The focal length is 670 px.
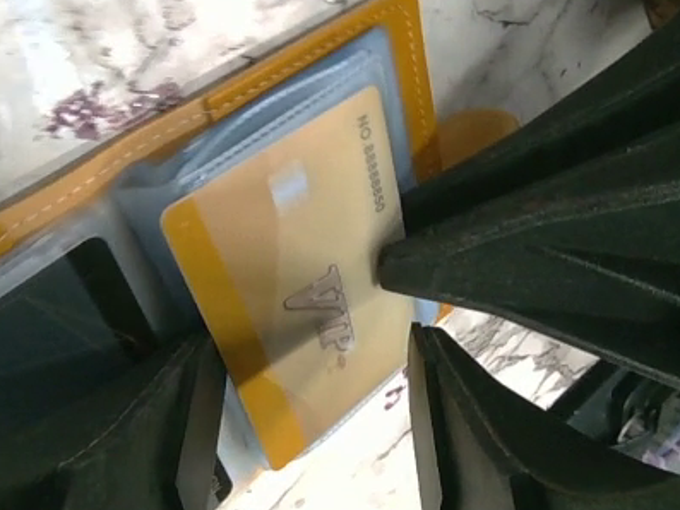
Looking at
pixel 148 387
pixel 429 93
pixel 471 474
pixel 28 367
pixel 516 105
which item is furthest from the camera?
pixel 516 105

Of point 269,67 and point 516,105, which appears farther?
point 516,105

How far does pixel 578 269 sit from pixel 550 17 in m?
0.091

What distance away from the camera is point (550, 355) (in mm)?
294

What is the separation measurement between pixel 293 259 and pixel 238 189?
0.023 m

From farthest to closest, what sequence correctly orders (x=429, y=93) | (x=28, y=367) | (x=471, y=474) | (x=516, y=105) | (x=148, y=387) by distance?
(x=516, y=105) > (x=429, y=93) > (x=28, y=367) > (x=148, y=387) > (x=471, y=474)

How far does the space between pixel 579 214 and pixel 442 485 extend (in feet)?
0.205

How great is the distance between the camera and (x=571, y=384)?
324 mm

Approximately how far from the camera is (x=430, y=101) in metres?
0.175

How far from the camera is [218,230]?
0.428 feet

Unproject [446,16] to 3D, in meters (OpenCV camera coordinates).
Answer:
(0.027, -0.060, 0.169)

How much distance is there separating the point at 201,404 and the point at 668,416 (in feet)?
1.314

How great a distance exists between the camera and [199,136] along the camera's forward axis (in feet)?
0.427

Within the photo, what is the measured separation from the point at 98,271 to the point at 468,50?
4.40 inches

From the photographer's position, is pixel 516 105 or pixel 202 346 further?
pixel 516 105

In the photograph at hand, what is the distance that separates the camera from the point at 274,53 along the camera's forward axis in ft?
0.458

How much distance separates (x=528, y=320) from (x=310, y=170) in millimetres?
63

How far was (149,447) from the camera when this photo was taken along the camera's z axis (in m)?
0.092

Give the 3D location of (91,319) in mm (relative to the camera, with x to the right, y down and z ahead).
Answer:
(-48, 12, 130)

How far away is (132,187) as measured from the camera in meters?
0.125

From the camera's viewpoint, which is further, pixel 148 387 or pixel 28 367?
pixel 28 367

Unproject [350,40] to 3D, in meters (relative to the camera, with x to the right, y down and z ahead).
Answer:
(0.002, -0.048, 0.149)

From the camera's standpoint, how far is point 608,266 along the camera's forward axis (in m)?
0.142
